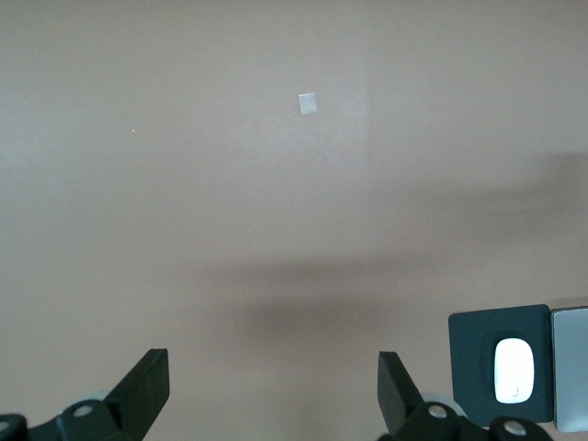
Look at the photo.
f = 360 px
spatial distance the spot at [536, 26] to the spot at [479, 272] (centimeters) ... 37.5
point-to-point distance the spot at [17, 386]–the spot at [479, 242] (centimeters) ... 82.6
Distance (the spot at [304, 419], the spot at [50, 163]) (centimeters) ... 60.2
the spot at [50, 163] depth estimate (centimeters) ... 57.4
